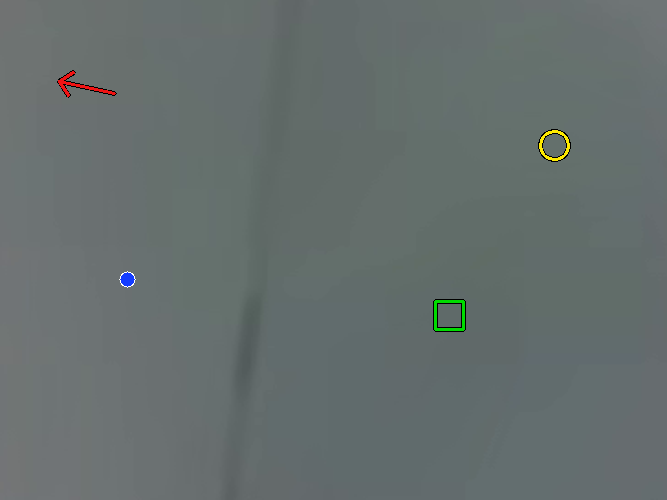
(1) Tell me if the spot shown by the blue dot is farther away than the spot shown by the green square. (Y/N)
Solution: Y
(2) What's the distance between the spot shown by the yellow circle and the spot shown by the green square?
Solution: 3.6 inches
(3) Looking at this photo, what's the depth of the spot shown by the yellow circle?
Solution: 17.9 inches
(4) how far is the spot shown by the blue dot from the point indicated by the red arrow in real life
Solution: 5.3 inches
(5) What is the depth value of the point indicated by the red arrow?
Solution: 26.9 inches
